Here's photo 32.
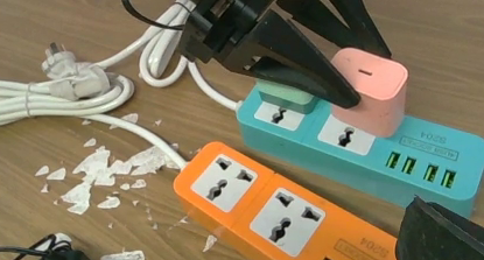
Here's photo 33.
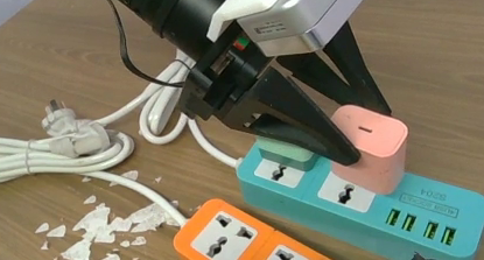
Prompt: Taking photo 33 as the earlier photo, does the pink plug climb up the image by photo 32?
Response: yes

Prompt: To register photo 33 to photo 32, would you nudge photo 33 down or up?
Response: up

